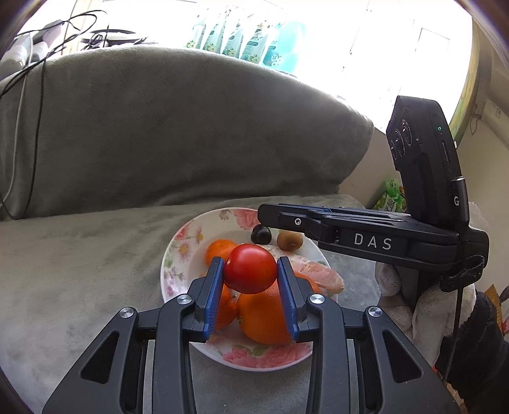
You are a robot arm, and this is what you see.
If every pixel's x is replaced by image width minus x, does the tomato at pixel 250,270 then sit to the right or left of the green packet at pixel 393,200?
Right
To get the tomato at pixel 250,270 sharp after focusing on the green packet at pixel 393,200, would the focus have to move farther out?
No
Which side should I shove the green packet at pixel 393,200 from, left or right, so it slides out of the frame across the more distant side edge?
Right
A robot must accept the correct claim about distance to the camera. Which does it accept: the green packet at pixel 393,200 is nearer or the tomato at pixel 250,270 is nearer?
The tomato is nearer
